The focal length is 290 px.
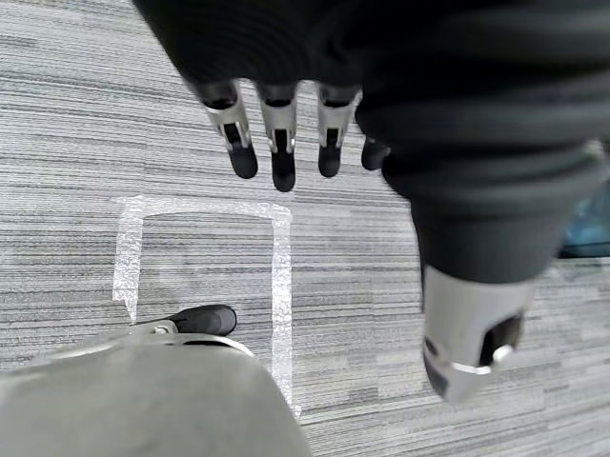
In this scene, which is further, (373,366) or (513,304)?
(373,366)

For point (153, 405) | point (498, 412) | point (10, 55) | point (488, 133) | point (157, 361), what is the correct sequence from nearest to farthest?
point (488, 133) → point (153, 405) → point (157, 361) → point (10, 55) → point (498, 412)

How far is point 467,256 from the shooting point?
51mm

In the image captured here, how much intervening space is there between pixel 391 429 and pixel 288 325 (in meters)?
0.319

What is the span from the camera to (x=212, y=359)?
179 mm

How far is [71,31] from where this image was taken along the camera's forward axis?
1.804 ft

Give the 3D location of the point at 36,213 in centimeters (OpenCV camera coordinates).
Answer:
(-48.7, -4.0, 50.1)

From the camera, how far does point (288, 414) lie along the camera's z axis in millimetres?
154

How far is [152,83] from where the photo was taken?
1.898 feet

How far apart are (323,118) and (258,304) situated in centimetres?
48.5

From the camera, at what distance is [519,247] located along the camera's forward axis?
48 millimetres

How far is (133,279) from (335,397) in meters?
0.453

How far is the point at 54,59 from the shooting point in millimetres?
536

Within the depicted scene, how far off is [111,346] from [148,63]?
0.605 meters

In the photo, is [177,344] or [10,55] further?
[10,55]

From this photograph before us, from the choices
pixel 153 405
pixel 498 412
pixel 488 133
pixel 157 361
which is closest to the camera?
pixel 488 133

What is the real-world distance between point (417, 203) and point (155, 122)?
2.139 ft

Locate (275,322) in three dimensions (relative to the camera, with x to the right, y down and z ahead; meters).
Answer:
(-0.076, 0.171, 0.574)

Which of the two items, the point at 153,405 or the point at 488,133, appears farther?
the point at 153,405

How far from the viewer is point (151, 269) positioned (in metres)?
0.533

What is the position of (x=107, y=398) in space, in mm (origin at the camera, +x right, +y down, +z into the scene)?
(-92, 72, 127)

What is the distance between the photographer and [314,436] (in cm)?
56.6

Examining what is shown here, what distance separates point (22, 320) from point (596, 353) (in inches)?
53.40
